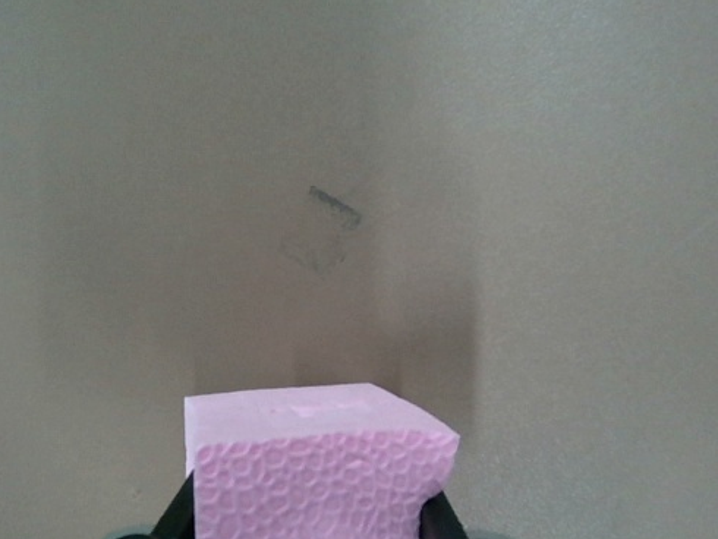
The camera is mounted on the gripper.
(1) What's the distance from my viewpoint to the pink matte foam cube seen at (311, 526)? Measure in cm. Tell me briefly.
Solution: I'd say 12.8 cm.
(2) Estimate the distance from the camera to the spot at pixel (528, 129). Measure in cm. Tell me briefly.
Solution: It's about 18.9 cm away.
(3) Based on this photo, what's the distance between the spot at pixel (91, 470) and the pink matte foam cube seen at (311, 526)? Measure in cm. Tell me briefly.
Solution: 10.6 cm or so.
